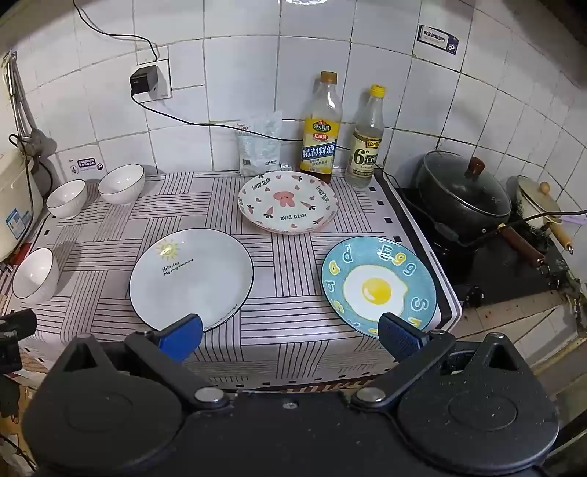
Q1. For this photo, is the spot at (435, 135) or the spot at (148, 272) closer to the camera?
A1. spot at (148, 272)

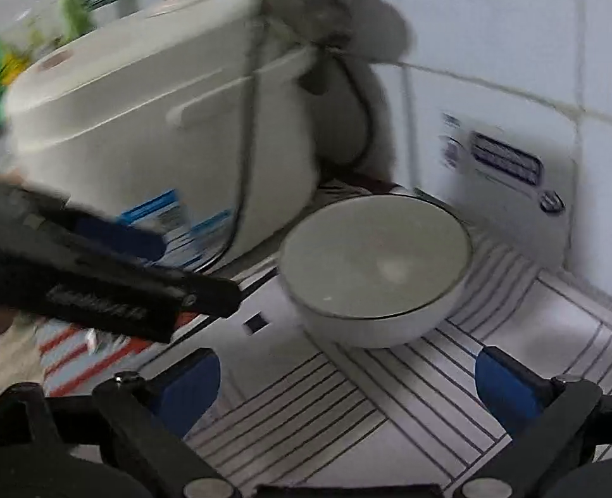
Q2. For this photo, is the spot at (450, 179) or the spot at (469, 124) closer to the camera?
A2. spot at (469, 124)

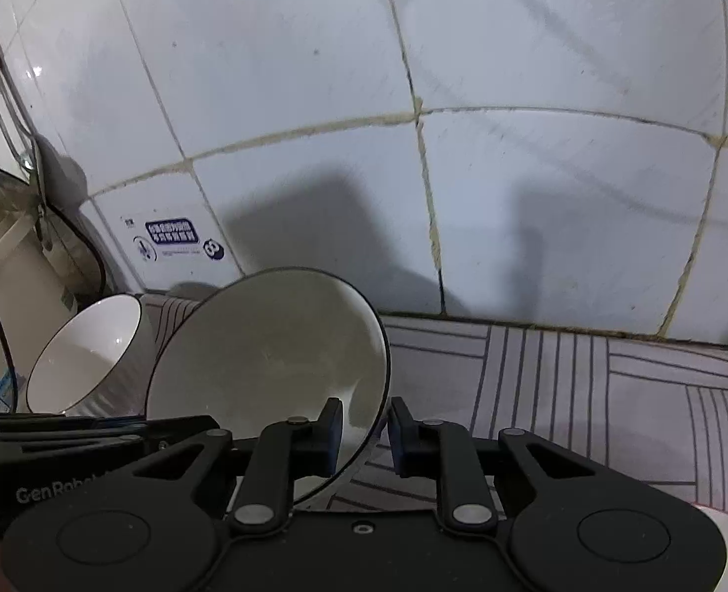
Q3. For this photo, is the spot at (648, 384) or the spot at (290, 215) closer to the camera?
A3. spot at (648, 384)

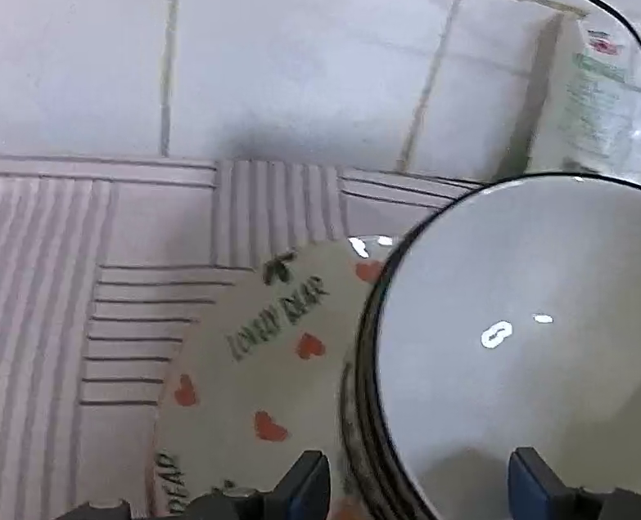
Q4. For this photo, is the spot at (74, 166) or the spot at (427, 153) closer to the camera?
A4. spot at (74, 166)

